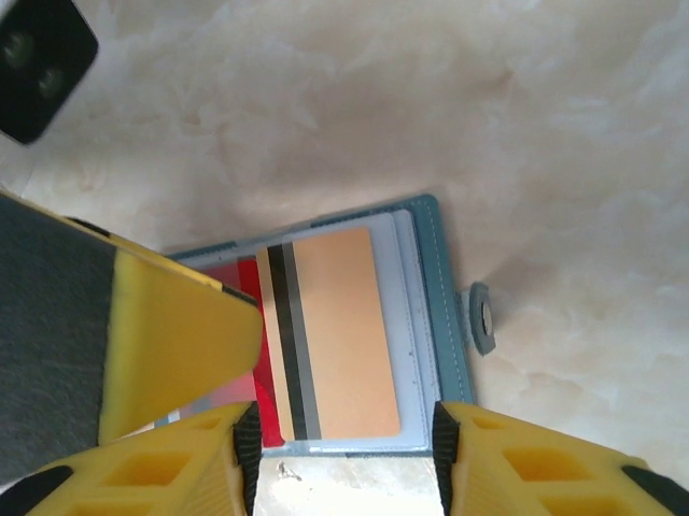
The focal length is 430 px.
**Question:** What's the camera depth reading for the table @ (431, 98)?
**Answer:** About 177 mm.

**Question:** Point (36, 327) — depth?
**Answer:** About 72 mm.

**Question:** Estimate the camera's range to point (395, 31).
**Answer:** About 184 mm.

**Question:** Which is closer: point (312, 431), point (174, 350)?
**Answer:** Point (174, 350).

